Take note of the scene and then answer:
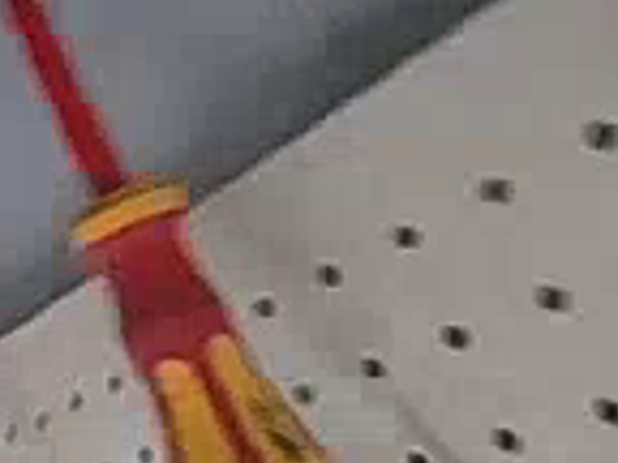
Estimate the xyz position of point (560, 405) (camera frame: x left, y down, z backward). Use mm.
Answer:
(-59, 42, -241)

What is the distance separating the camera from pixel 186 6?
0.326 meters

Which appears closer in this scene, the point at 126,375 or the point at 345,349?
the point at 345,349

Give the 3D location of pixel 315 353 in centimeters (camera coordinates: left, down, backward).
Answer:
(-0.1, 3.7, -28.4)

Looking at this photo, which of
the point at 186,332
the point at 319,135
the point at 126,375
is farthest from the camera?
the point at 126,375

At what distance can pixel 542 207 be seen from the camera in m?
0.233

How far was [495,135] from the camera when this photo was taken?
23.7 cm

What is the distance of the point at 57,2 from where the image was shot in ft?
1.211

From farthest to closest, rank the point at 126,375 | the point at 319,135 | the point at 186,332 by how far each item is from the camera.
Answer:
the point at 126,375
the point at 319,135
the point at 186,332

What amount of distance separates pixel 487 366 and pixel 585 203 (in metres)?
0.050

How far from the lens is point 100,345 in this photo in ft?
1.141

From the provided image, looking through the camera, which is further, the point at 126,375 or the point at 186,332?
the point at 126,375

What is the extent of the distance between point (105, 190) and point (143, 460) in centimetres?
18.5

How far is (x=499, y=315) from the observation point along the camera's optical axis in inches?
9.67

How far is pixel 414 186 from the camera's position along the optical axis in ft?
0.829

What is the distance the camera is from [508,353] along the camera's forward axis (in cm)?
24.6

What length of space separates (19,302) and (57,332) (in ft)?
0.266

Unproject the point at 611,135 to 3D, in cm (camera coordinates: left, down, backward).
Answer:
(-6.6, -2.2, -22.2)

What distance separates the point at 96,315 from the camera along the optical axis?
1.138 feet

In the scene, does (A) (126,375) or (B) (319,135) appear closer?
(B) (319,135)

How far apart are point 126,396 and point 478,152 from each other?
6.79 inches

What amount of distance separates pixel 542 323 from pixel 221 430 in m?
0.096
